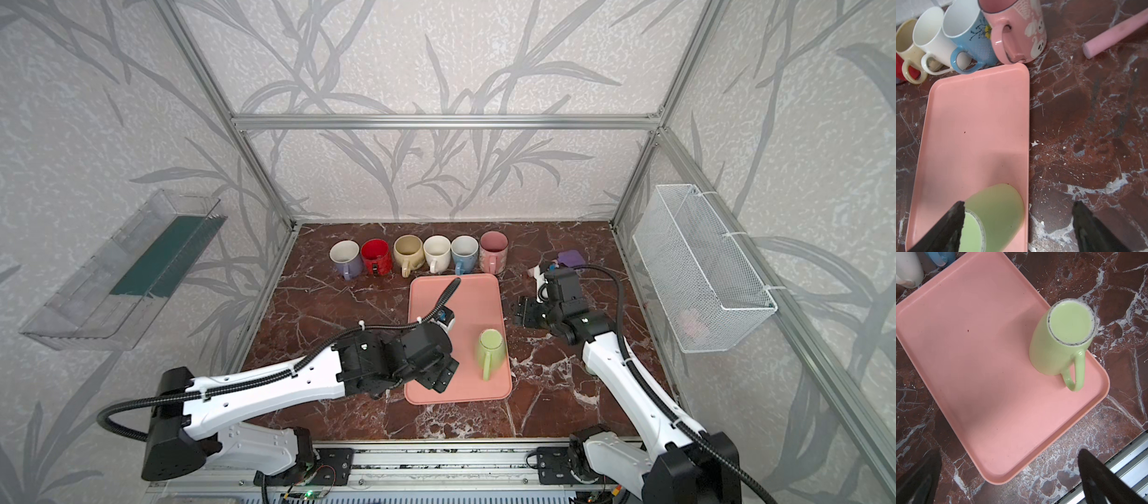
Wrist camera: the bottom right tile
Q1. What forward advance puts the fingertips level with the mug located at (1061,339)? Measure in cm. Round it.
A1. 10 centimeters

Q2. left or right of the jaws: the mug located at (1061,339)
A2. Right

